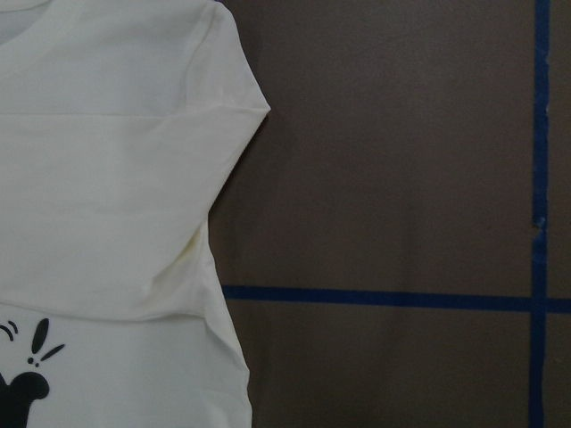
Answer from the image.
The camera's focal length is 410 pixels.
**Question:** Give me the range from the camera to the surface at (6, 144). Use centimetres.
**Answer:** Looking through the camera, the surface at (6, 144) is about 31 centimetres away.

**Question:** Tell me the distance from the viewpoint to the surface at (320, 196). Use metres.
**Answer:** Seen from the camera, the surface at (320, 196) lies at a depth of 0.30 metres.

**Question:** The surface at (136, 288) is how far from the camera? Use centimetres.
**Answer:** The surface at (136, 288) lies at roughly 29 centimetres from the camera.

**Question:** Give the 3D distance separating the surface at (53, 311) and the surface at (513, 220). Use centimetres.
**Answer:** Between the surface at (53, 311) and the surface at (513, 220), the distance is 33 centimetres.

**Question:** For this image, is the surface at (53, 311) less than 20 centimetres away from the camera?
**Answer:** no

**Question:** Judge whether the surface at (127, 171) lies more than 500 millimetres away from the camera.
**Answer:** no

